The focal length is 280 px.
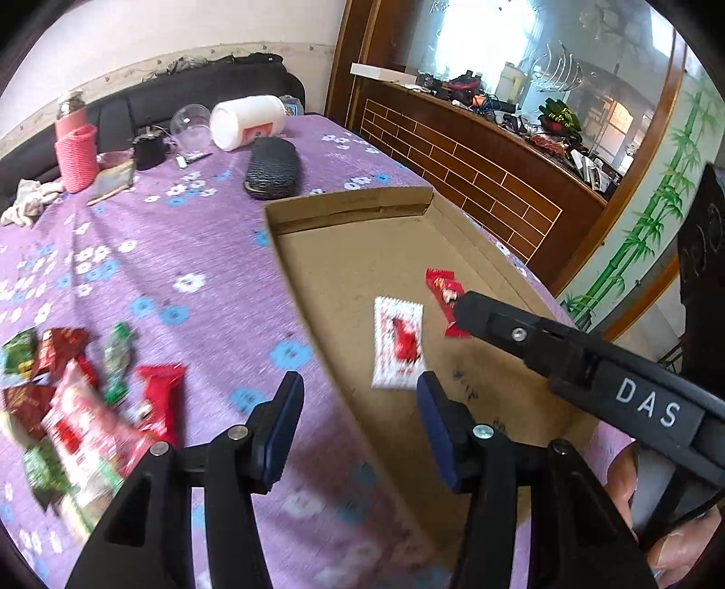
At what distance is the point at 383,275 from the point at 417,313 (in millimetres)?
52

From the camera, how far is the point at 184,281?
202 mm

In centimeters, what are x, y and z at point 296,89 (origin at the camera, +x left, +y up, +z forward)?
(34.4, 114.2, 112.6)

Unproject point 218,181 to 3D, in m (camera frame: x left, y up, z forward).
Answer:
(0.186, 0.162, 0.305)

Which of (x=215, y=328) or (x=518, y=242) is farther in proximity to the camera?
(x=518, y=242)

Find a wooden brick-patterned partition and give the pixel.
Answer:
[476, 167]

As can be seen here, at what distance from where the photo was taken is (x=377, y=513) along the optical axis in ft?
0.43

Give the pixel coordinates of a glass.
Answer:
[190, 123]

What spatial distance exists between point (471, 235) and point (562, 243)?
645 mm

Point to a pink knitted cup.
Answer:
(76,156)

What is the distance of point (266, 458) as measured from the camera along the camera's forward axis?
7.1 centimetres

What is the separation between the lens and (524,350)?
0.10m

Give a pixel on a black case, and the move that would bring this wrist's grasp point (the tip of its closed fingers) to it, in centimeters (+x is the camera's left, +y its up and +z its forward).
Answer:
(272, 167), offset (10.3, 19.5, 15.4)

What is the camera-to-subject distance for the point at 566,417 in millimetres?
188

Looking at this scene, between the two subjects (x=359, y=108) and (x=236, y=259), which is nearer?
(x=236, y=259)

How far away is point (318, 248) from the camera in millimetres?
256

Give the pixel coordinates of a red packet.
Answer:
(439,290)

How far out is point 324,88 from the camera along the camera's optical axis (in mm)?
1350

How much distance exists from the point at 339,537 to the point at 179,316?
0.615 ft

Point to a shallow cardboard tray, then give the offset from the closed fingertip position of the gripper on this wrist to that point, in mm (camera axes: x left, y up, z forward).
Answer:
[348, 204], offset (13, 137, 140)

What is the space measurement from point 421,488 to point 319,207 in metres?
0.25

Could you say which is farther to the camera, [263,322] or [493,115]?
[493,115]

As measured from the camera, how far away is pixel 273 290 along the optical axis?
21.8 centimetres
